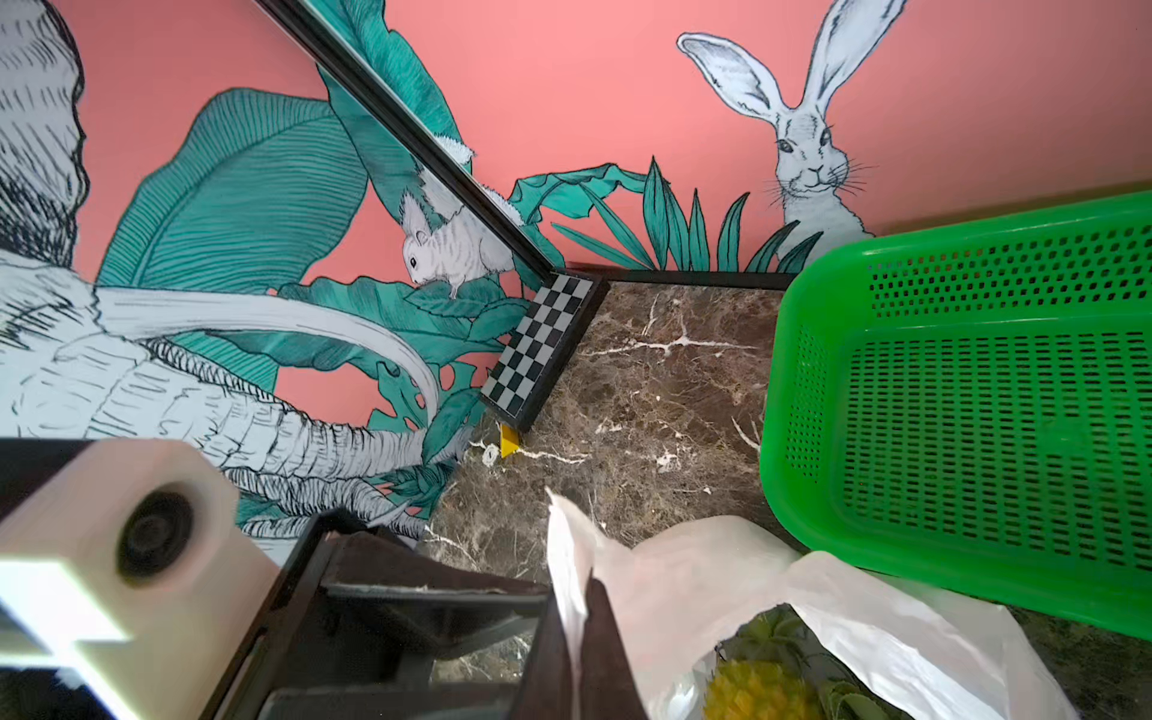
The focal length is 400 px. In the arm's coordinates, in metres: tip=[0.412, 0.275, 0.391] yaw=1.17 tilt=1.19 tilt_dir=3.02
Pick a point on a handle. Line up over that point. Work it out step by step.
Handle: pixel (563, 560)
Going straight down, the gripper lands at: (816, 668)
Offset right in the image ≈ 0.001 m
Offset up in the image ≈ 0.007 m
Image right, in the arm's axes = (cos(yaw), sin(yaw)) = (cos(1.17), sin(1.17)) = (0.390, 0.921)
Image up, in the arm's axes = (-sin(yaw), cos(yaw)) = (-0.921, 0.390)
Move = offset right × image right + offset up × image up = 0.001 × (0.390, 0.921) + 0.007 × (-0.921, 0.390) = (-0.006, 0.004) m
Target = tip + move = (0.412, 0.275) + (-0.006, 0.004) = (0.406, 0.279) m
Length of the move = √((-0.006)² + 0.004²) = 0.007 m
Lined up before moving (within 0.02 m)? 0.007 < 0.02, so yes
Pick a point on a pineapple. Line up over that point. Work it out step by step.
Pineapple: pixel (761, 688)
Going straight down, the gripper lands at: (816, 668)
Offset right in the image ≈ -0.034 m
Offset up in the image ≈ -0.012 m
Image right, in the arm's axes = (cos(yaw), sin(yaw)) = (cos(1.17), sin(1.17)) = (0.390, 0.921)
Image up, in the arm's axes = (-sin(yaw), cos(yaw)) = (-0.921, 0.390)
Move = offset right × image right + offset up × image up = -0.034 × (0.390, 0.921) + (-0.012) × (-0.921, 0.390) = (-0.002, -0.036) m
Target = tip + move = (0.412, 0.275) + (-0.002, -0.036) = (0.410, 0.239) m
Length of the move = √((-0.002)² + (-0.036)²) = 0.036 m
Lined up before moving (within 0.02 m)? 0.036 ≥ 0.02, so no
